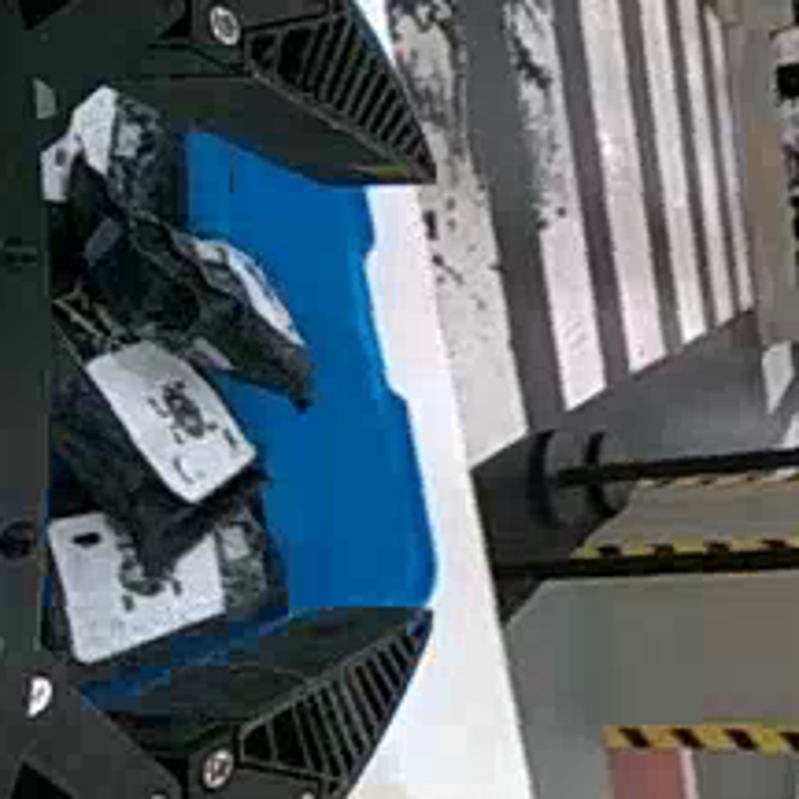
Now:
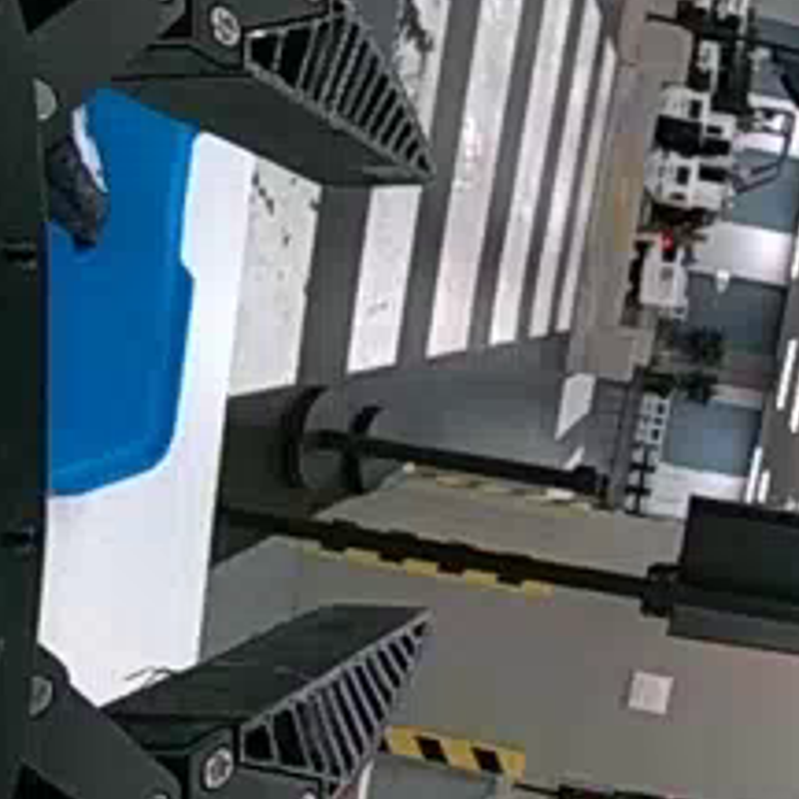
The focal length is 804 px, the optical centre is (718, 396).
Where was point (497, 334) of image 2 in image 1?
[689, 331]
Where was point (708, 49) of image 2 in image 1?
out of view
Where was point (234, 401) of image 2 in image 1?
[479, 469]
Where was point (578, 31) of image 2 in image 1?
[677, 11]
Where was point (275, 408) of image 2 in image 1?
[517, 460]
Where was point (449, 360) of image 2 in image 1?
[654, 369]
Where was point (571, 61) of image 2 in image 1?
[679, 44]
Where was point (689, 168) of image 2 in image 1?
out of view
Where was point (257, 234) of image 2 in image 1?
[453, 311]
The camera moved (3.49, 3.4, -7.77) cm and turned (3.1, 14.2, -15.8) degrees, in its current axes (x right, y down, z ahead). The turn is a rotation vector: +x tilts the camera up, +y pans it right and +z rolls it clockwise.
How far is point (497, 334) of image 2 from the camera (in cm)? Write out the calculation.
Match in image 1: (689, 331)
Lens distortion: small
With the camera's turn undone = (689, 331) rotated by (-3.1, -14.2, 15.8) degrees = (500, 339)
Disparity in y = 339 - 334 = 5 px, too small to triangulate
Estimated depth ≈ 442.0 cm
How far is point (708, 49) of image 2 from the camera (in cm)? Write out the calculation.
Match in image 1: out of view, so can't triangulate
Estimated depth ≈ 926.9 cm
